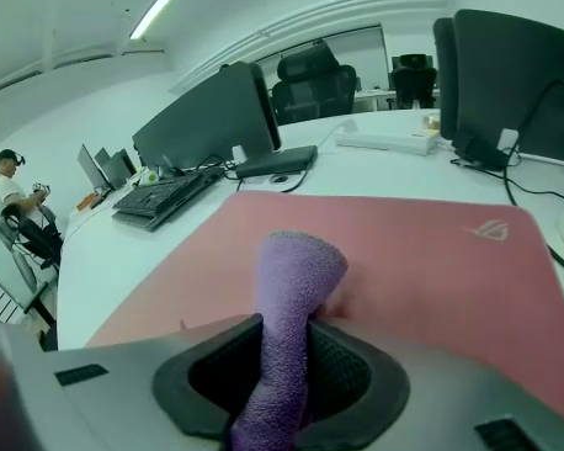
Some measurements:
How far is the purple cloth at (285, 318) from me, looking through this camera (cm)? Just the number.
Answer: 8.6
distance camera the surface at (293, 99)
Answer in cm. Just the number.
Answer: 97.3
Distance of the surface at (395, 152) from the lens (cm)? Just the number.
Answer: 32.1
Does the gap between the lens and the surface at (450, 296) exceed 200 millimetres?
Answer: No
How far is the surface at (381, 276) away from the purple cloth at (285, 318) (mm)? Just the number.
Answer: 96
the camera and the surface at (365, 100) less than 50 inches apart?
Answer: No
